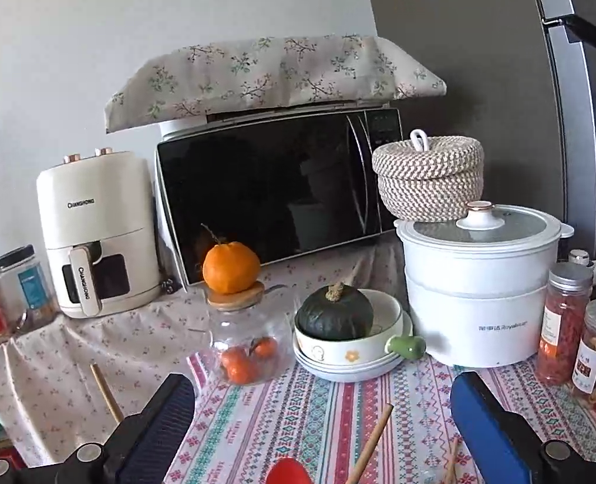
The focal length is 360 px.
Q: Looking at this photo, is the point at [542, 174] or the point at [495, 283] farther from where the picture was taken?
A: It's the point at [542, 174].
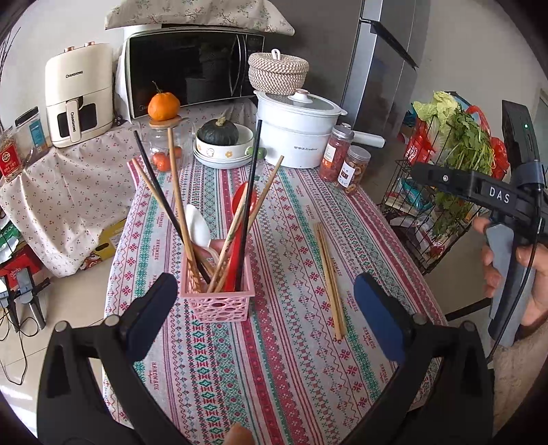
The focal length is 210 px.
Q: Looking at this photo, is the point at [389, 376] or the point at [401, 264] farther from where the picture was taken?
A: It's the point at [401, 264].
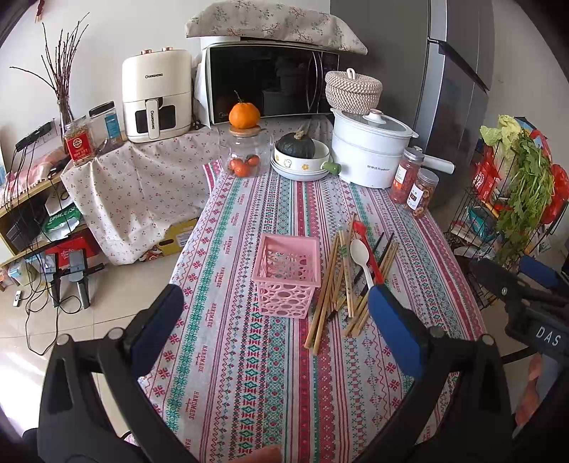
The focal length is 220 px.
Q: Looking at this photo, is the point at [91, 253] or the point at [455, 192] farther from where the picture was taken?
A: It's the point at [455, 192].
